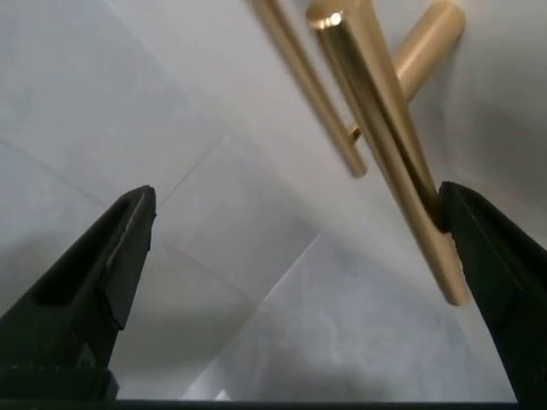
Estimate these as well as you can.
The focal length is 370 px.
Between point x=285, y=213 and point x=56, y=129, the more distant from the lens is point x=285, y=213.
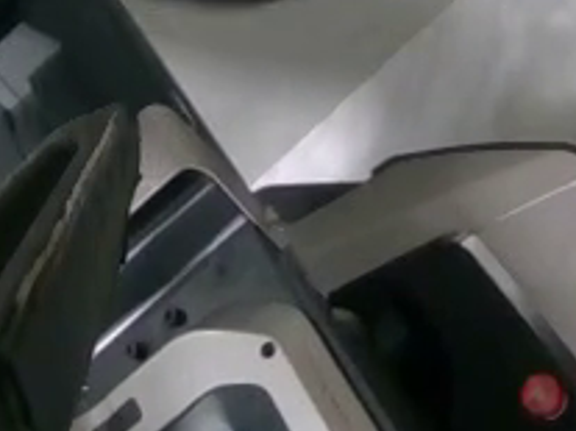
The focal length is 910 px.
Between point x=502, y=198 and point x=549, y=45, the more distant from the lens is point x=549, y=45.
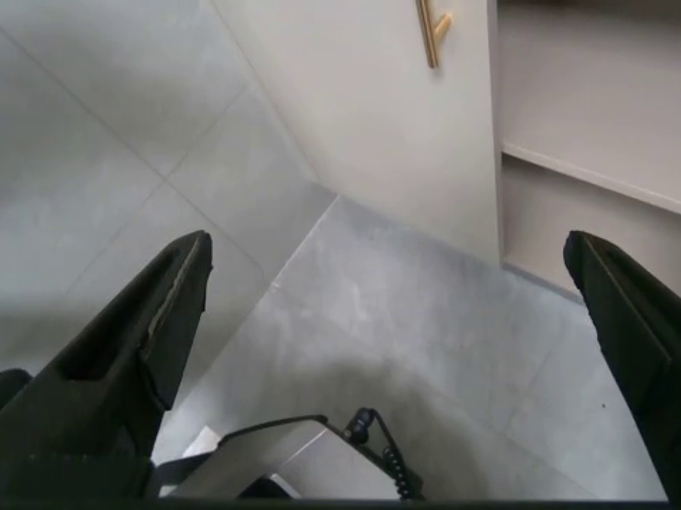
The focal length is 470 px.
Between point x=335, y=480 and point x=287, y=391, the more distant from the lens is point x=287, y=391.
